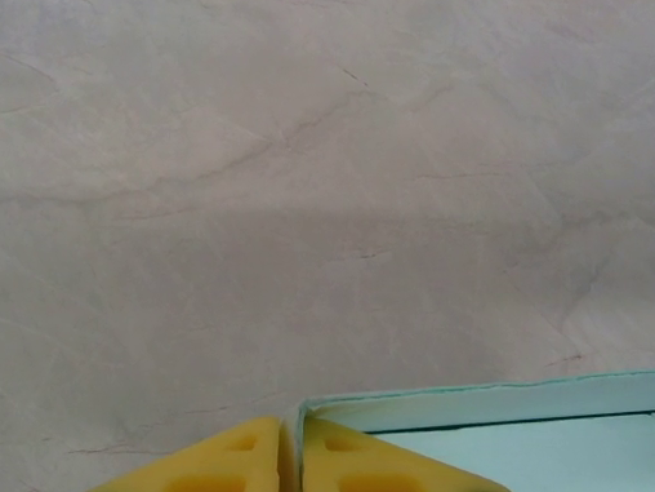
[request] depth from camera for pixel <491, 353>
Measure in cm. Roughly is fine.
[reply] 26 centimetres
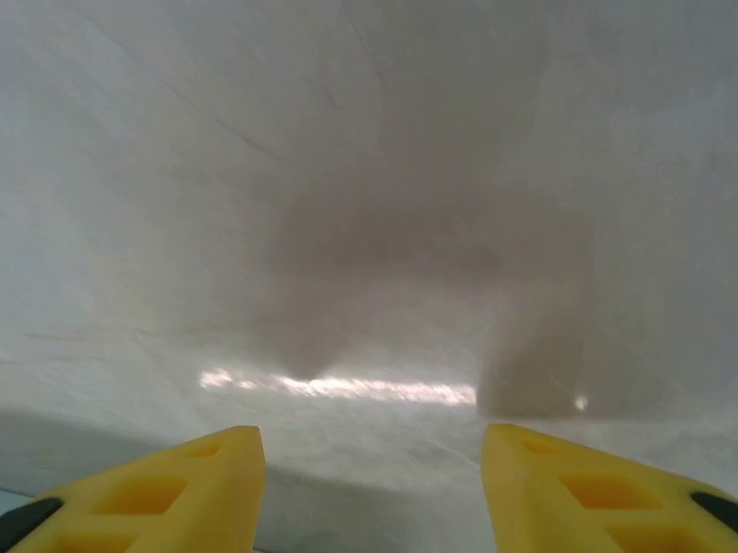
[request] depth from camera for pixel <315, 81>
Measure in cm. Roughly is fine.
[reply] 8 centimetres
